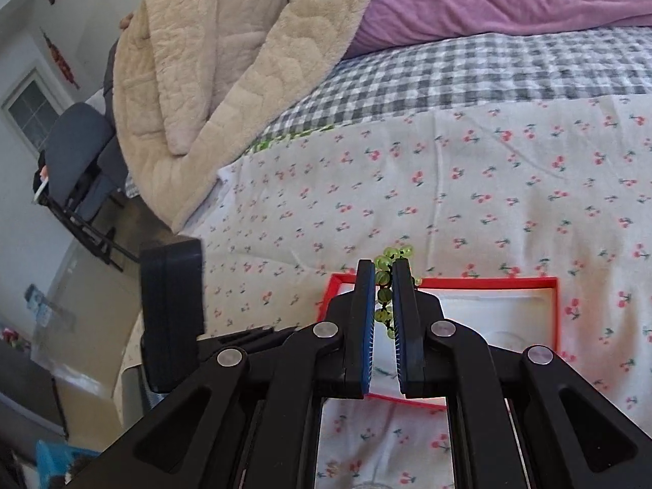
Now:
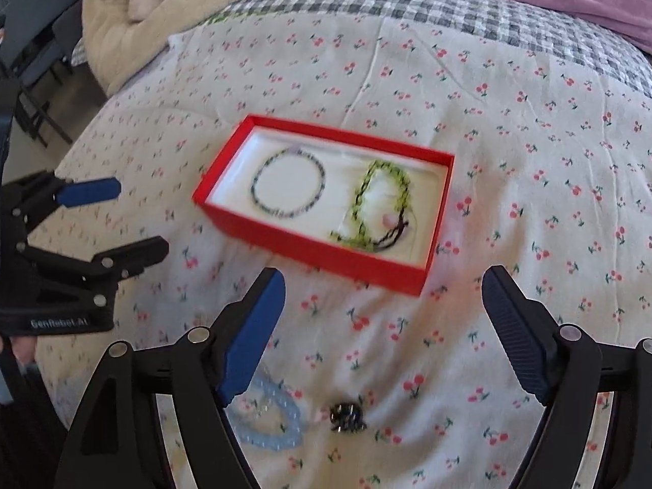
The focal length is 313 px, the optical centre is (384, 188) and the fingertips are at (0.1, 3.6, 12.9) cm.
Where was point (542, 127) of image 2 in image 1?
[628, 187]
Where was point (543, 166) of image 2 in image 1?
[640, 238]
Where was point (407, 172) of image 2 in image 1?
[513, 303]
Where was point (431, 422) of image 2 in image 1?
out of view
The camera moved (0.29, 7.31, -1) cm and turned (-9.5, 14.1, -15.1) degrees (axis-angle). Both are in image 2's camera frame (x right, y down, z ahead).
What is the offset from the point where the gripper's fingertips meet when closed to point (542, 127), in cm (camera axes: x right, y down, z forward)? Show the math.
In image 1: (628, 187)
Lens distortion: too large to triangulate
Depth by eye ≈ 29.1 cm
Right of the camera ≈ 16.4 cm
Down from the camera ≈ -6.3 cm
From the fingertips = (right, down, depth) - fingertips = (16.4, -6.3, 29.1) - (0.1, 3.6, 12.9) = (16.3, -9.9, 16.2) cm
Would closing now pinch that exact spot? no
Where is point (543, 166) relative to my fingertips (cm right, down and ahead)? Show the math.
In image 1: (640, 238)
Lens distortion: too large to triangulate
Depth by eye ≈ 25.8 cm
Right of the camera ≈ 14.4 cm
Down from the camera ≈ -2.0 cm
From the fingertips = (right, down, depth) - fingertips = (14.4, -2.0, 25.8) - (0.1, 3.6, 12.9) = (14.3, -5.6, 12.9) cm
Would closing now pinch that exact spot? no
